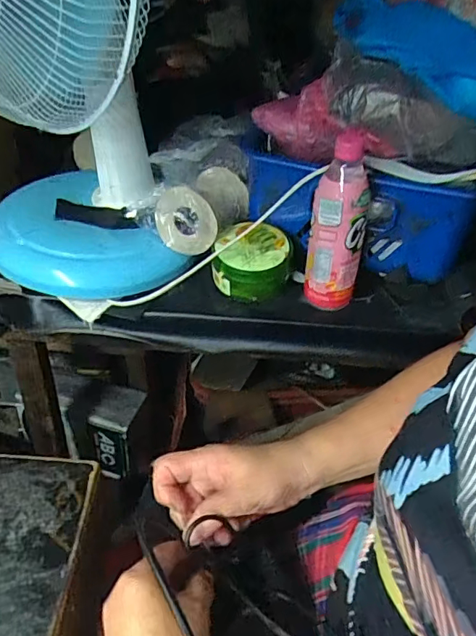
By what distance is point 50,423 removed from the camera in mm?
804

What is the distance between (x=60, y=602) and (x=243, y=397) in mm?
696

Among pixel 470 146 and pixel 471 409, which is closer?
pixel 471 409

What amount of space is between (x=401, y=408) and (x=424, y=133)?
1.032 feet

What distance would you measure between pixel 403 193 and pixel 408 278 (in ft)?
0.42

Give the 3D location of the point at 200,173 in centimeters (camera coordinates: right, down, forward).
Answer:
(-5.2, -20.1, 70.1)

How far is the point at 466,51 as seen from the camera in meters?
0.52

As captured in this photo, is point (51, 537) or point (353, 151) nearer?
point (51, 537)

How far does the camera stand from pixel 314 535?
1.410 ft

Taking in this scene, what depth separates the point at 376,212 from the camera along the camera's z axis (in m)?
0.60

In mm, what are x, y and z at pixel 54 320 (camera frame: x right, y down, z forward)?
(-233, 3, 639)

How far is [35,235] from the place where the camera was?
638 mm

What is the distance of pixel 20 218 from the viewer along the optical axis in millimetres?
665

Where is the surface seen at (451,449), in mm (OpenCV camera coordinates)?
(110, 68, 261)

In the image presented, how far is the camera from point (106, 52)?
0.41 m

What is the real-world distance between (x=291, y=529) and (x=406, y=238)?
14.60 inches

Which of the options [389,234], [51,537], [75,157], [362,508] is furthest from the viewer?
[75,157]

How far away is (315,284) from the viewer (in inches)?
24.27

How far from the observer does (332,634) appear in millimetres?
334

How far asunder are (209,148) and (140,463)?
0.65 m

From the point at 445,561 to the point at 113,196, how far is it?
60.9 centimetres

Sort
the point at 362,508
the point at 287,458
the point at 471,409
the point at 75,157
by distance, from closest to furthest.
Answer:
the point at 471,409 < the point at 287,458 < the point at 362,508 < the point at 75,157
